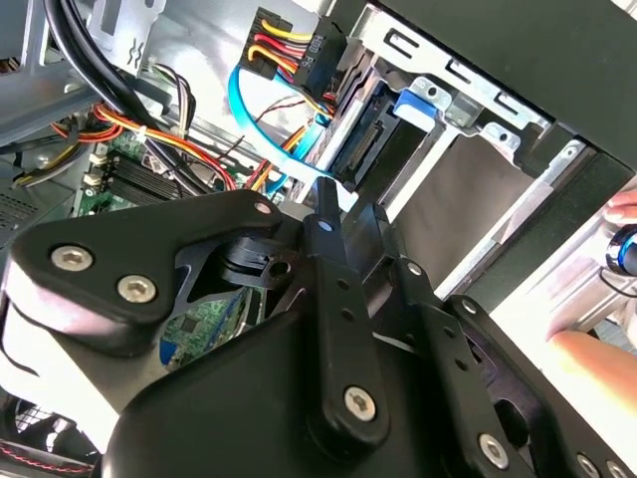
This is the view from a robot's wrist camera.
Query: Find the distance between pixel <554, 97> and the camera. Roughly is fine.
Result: 136 mm.
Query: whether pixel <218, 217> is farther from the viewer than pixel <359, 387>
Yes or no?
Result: Yes.
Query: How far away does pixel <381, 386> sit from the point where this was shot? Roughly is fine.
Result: 70 mm.
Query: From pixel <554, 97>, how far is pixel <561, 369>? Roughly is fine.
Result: 361 mm.
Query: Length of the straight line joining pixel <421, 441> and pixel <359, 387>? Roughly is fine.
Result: 17 mm.
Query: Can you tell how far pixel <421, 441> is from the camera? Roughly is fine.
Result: 72 mm.
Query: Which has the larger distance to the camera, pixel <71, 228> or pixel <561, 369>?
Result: Pixel <561, 369>.
